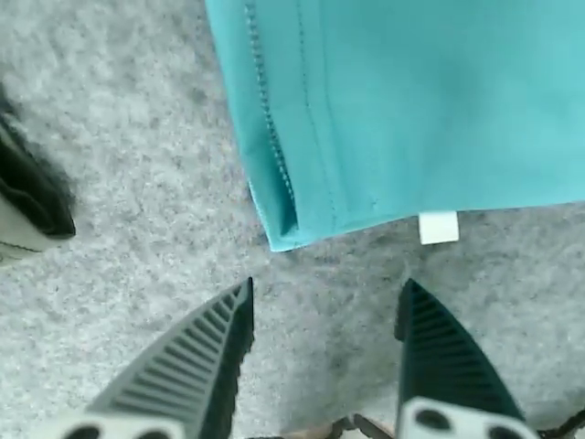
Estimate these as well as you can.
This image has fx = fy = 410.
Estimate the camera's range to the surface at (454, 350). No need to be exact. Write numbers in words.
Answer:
Nine centimetres
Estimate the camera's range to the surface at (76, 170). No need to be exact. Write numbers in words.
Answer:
Fourteen centimetres
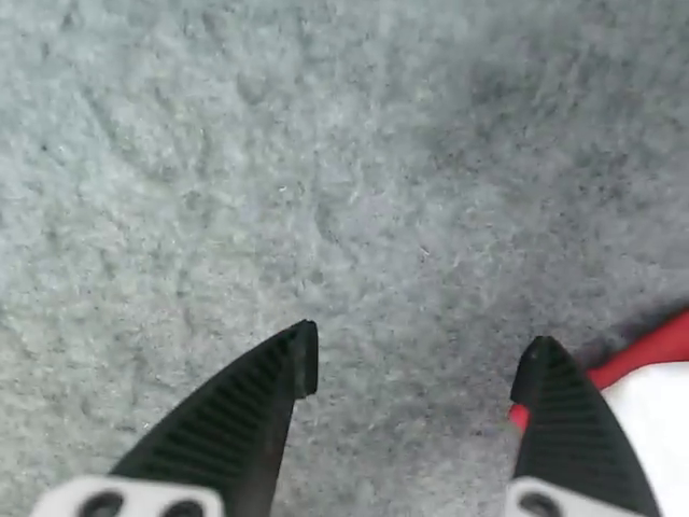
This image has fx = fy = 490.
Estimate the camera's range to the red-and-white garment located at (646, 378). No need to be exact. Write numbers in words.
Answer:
Sixteen centimetres
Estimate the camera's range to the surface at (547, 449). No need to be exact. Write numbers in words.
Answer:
Nine centimetres
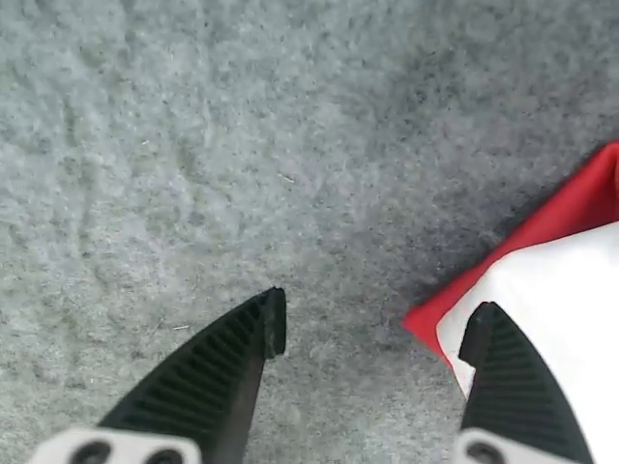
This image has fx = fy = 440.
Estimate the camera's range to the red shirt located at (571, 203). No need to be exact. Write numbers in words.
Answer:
Sixteen centimetres
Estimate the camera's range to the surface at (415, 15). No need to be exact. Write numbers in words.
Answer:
Fourteen centimetres
